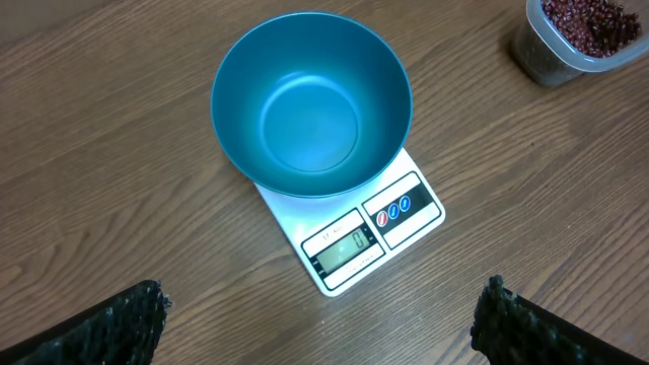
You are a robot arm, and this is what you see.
**Question:** fingertips to the blue bowl at (311, 92) under 64 centimetres?
**Answer:** Yep

**Question:** Report the distance the scale at (350, 229) lies ahead of the fingertips along the gripper's heading. No need to be exact. Write numbers in words.
**Answer:** Twenty centimetres

**Question:** Relative to where the hand is now, is the scale at (350, 229) left or right?
**Answer:** Right

